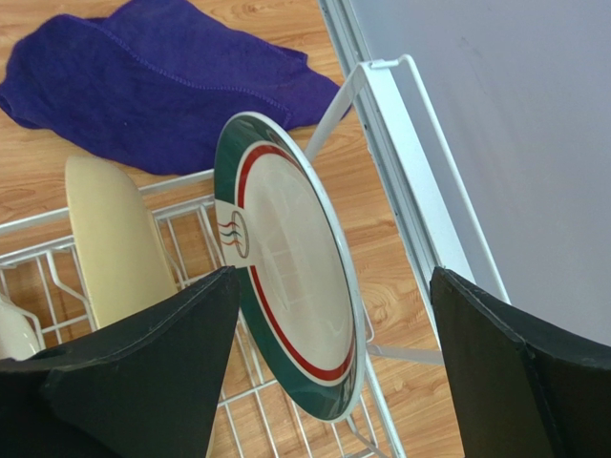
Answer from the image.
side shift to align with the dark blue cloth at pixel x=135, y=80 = 8.2 in to the left.
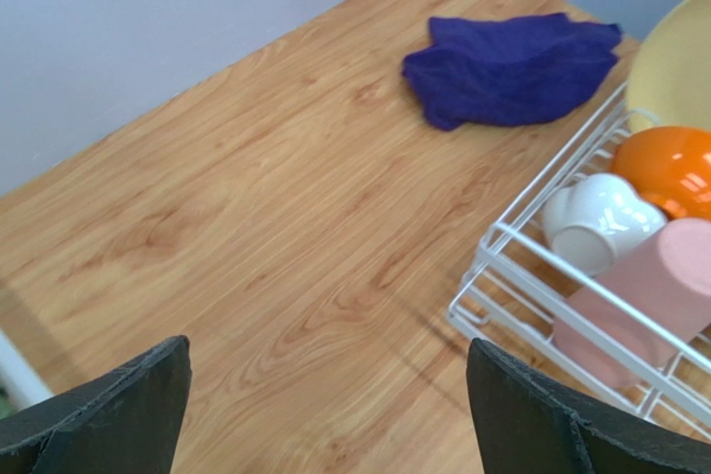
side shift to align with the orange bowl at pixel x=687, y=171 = 10.6 in to the right.
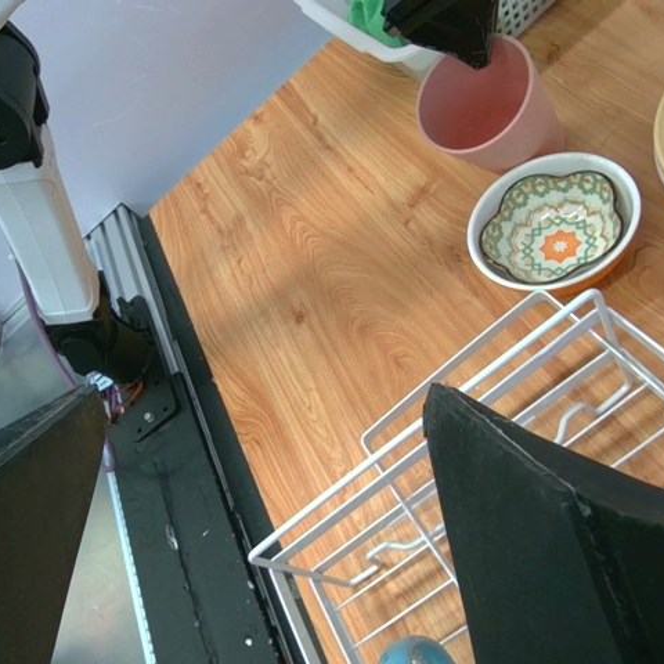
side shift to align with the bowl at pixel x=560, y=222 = 9.2 in to the right.
